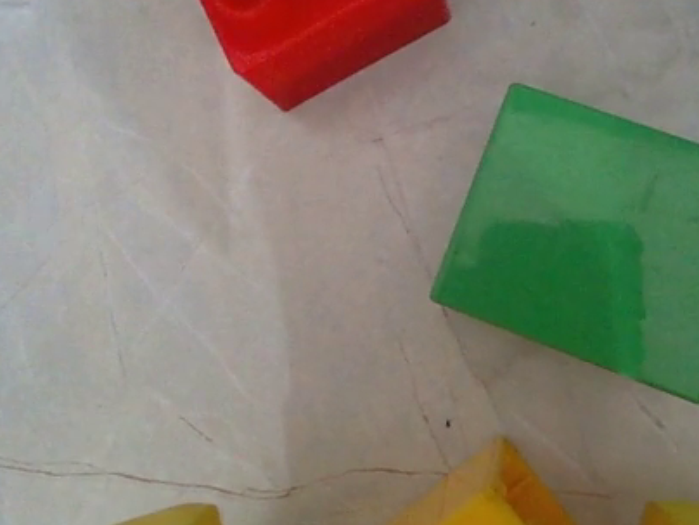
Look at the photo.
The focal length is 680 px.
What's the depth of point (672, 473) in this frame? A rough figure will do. 10 centimetres
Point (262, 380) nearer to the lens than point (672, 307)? no
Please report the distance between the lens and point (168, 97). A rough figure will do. 12 centimetres
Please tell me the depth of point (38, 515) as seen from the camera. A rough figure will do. 12 centimetres
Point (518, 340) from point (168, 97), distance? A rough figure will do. 7 centimetres
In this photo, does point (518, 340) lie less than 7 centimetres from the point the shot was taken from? no
